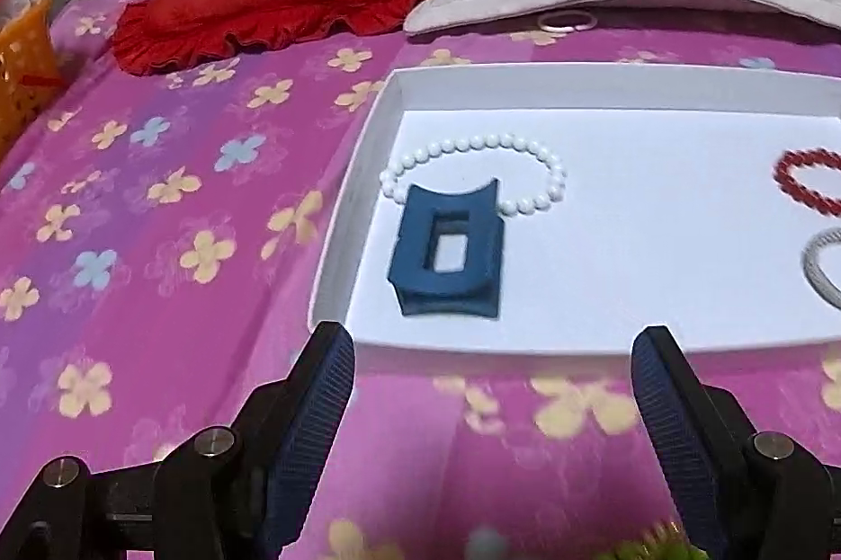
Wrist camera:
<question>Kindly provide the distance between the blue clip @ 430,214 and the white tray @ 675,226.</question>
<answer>5.1 in.</answer>
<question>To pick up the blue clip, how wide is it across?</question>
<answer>1.9 in.</answer>
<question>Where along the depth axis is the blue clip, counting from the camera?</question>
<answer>10.6 in.</answer>
